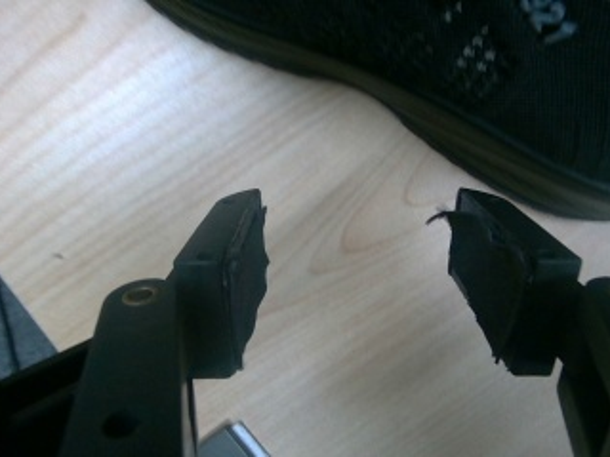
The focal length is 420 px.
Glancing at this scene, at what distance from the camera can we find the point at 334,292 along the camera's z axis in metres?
0.165

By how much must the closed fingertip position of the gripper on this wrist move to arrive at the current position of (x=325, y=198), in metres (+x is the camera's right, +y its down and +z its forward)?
(-0.009, -0.014, 0.053)

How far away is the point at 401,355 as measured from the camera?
16.4cm

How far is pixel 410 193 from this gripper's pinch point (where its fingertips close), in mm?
60

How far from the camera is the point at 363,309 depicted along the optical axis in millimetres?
164

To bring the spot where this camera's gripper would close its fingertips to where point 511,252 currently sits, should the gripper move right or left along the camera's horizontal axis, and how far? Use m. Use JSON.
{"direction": "right", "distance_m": 0.025}

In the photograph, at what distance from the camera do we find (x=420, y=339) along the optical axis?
0.539 feet

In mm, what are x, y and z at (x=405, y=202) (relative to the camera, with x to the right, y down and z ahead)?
(40, -10, 163)

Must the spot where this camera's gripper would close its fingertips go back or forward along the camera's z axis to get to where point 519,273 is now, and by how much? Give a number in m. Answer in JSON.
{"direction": "back", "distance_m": 0.034}

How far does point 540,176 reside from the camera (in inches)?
5.81

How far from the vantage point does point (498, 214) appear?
9.1 centimetres

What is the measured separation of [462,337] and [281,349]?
0.240ft

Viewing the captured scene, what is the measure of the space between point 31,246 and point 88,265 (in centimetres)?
2.3

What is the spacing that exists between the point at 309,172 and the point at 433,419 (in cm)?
11.2

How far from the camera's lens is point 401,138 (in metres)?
0.163

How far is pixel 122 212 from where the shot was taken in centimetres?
16.5

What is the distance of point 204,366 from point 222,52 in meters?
0.126

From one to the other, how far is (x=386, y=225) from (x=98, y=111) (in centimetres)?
12.0

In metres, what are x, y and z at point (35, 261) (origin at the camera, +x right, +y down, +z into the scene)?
(-0.104, 0.013, 0.166)

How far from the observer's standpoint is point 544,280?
0.242 feet

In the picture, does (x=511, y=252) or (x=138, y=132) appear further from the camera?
(x=138, y=132)

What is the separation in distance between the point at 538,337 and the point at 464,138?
0.308 feet

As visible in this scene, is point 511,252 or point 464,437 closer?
point 511,252

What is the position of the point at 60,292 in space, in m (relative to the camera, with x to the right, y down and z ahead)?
(-0.095, 0.025, 0.166)

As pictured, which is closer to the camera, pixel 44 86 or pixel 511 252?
pixel 511 252
